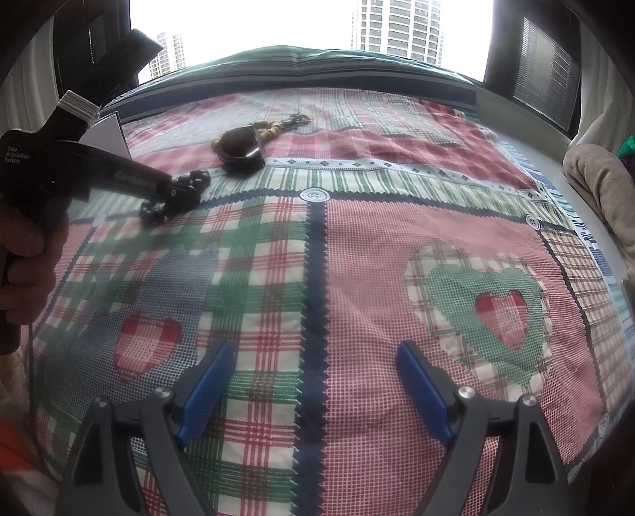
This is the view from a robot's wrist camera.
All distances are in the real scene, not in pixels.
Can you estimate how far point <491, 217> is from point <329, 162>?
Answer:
17.5 centimeters.
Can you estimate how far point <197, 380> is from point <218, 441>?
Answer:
3.8 centimeters.
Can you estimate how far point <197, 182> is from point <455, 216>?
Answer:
23.6 centimeters.
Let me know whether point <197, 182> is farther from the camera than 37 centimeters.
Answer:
No.
